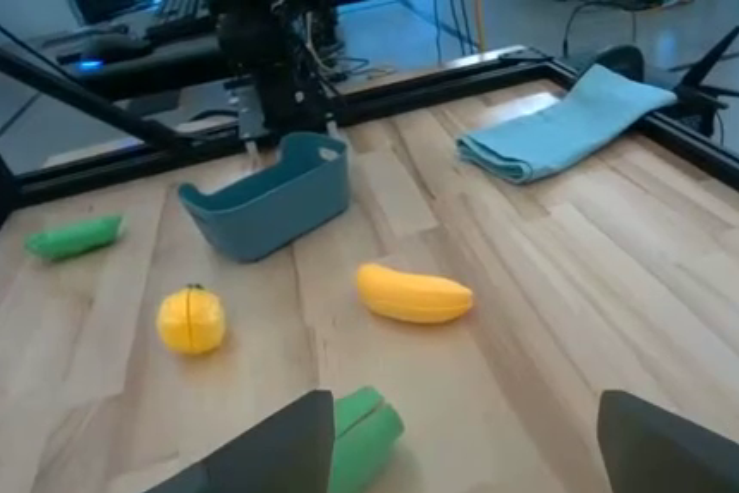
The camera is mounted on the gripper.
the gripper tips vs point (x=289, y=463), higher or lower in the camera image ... Higher.
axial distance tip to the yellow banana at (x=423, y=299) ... 27.6 cm.
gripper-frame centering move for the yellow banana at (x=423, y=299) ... 0.9 cm left, then 7.3 cm down.
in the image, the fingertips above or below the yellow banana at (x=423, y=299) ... Below.
